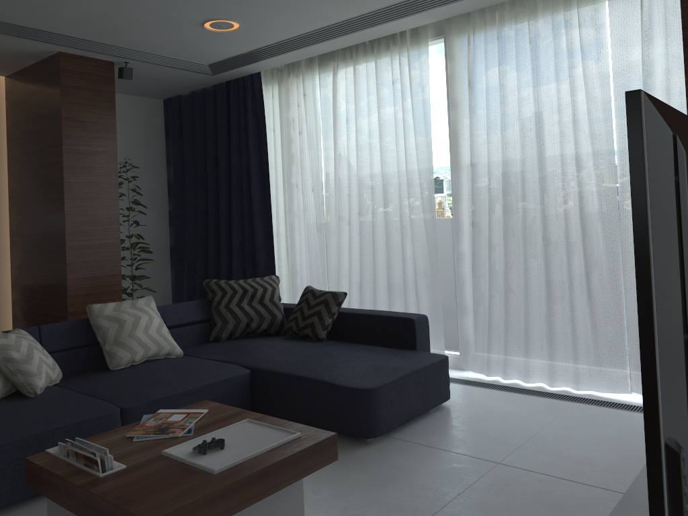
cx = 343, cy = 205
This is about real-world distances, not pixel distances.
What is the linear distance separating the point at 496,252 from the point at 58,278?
10.9 ft

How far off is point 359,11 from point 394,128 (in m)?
1.03

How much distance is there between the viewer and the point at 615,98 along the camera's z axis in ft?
11.7

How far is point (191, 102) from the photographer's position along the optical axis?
6212 millimetres

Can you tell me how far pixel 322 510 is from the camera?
235 centimetres

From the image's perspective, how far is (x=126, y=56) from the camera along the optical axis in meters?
4.80

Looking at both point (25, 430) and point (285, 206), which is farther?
point (285, 206)

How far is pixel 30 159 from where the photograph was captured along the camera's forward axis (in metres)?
4.94

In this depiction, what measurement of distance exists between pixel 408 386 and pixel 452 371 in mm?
1231

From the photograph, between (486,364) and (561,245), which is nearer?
(561,245)

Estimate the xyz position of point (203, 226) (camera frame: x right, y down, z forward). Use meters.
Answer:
(-1.44, 0.22, 6.09)

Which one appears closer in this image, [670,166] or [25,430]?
[670,166]

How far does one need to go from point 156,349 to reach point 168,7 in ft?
7.08

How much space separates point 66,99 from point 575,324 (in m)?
4.04

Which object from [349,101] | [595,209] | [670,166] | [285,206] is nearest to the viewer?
[670,166]

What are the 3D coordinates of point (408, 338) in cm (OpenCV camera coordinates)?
(42, 86, 382)

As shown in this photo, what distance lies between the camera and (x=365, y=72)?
16.0ft

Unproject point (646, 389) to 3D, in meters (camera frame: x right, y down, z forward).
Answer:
(0.37, 0.23, 0.73)

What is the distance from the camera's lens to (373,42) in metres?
4.81

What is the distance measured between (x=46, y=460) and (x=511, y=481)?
1.84 metres

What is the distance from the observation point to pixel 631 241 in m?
3.53

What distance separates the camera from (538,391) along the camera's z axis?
3.78m

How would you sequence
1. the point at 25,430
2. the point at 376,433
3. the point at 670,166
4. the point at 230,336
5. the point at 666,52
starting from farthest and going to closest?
1. the point at 230,336
2. the point at 666,52
3. the point at 376,433
4. the point at 25,430
5. the point at 670,166
